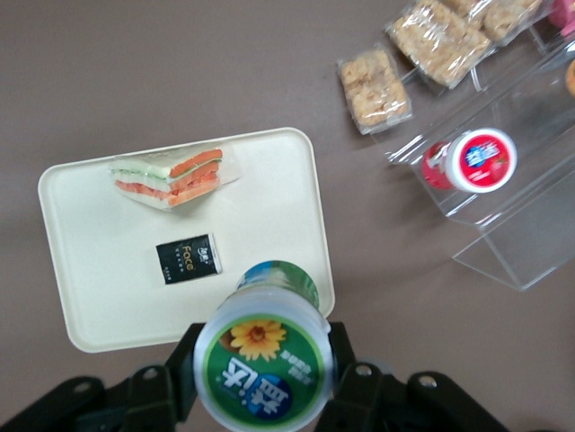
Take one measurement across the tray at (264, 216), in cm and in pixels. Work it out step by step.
Real span ≈ 38.5 cm
Opposite edges: (53, 263), (322, 219)
Span in pixels = √((322 − 53)² + (263 − 219)²) = 273 px
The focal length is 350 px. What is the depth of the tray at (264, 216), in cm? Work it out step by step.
Depth = focal length × real span ÷ span in pixels = 350 × 38.5 ÷ 273 = 49.4 cm
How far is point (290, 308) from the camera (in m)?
0.13
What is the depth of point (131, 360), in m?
0.50
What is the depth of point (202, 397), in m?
0.13
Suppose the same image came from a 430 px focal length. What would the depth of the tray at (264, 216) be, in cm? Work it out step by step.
Depth = focal length × real span ÷ span in pixels = 430 × 38.5 ÷ 273 = 60.6 cm
